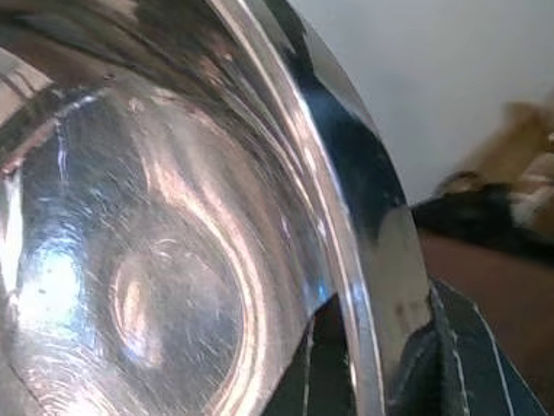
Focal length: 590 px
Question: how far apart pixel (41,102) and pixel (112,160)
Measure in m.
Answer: Approximately 0.022 m

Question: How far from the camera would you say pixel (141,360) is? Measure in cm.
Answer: Approximately 13.4 cm

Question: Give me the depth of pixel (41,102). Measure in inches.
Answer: Approximately 5.5 in

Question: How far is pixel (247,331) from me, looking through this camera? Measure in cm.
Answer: Approximately 11.9 cm

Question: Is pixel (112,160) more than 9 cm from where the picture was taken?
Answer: Yes

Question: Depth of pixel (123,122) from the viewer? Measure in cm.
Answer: Approximately 13.1 cm

